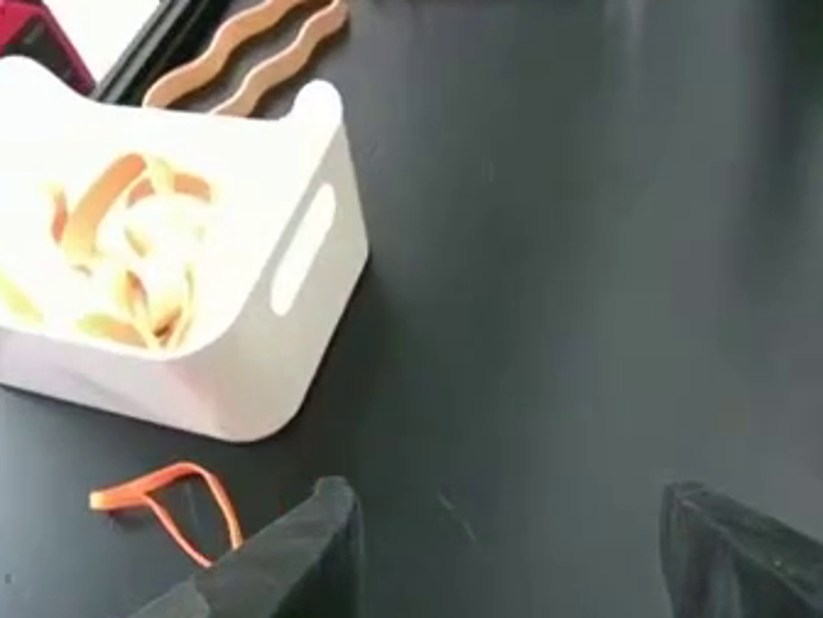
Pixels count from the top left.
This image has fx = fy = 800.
range to the white basket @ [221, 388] from gripper tips	20.4 cm
